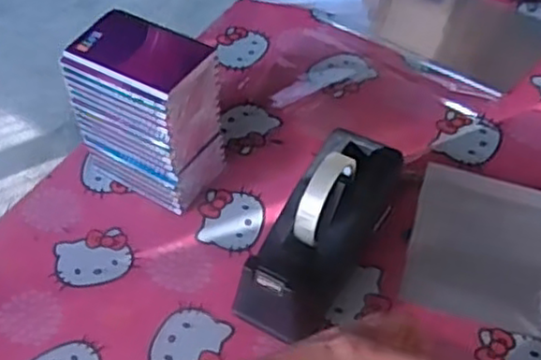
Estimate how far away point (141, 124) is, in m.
0.66
